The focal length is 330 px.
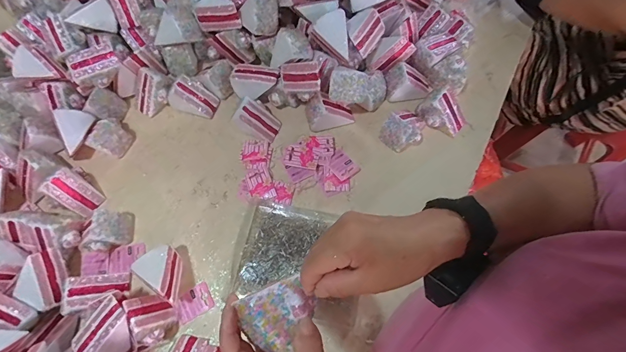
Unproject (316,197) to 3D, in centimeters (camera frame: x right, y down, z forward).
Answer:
(0.6, 4.0, 60.8)

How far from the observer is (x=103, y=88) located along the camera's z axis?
650mm

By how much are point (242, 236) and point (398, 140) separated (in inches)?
13.39

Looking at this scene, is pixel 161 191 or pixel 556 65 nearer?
pixel 161 191

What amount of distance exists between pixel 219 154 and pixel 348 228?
0.47 m

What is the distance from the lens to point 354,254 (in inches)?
9.65

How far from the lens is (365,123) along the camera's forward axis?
0.67 metres

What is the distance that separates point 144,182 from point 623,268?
2.257 ft

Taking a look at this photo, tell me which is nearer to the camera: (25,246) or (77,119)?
(25,246)

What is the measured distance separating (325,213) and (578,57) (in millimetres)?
1095

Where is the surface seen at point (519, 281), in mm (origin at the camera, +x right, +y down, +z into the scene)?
(173, 88, 273)

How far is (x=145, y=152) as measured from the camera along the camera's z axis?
666 millimetres

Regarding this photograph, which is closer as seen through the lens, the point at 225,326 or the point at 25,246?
the point at 225,326

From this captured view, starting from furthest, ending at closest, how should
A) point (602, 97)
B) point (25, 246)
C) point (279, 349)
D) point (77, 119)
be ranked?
point (602, 97), point (77, 119), point (25, 246), point (279, 349)

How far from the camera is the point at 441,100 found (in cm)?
62.9

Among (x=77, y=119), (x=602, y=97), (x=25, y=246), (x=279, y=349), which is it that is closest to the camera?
(x=279, y=349)

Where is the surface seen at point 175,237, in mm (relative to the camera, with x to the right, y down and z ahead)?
(-249, 112, 594)

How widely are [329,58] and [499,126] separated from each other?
100.5 cm

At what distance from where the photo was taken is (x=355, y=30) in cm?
62.0

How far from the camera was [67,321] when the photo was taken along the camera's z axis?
54.0 centimetres

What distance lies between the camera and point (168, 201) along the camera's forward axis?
624mm

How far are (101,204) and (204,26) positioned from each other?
0.41 m

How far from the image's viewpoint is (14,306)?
0.50m
